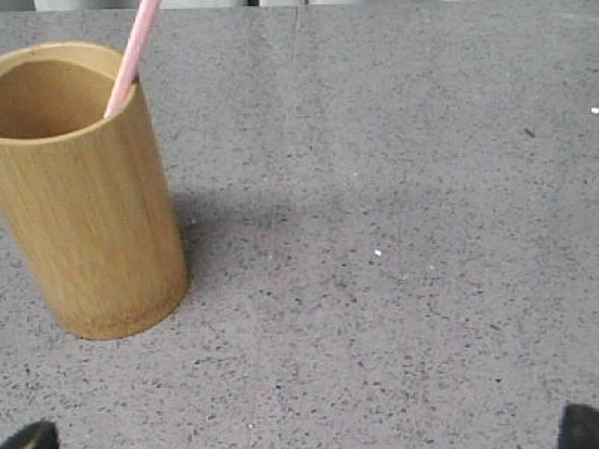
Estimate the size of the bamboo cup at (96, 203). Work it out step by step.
Actual span: about 14.6 cm
Edges: (22, 49), (153, 322)
Span in pixels = sqrt((153 - 22)^2 + (322 - 49)^2) = 303 px
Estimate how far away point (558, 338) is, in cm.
37.4
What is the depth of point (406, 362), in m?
0.37
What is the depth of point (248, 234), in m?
0.44
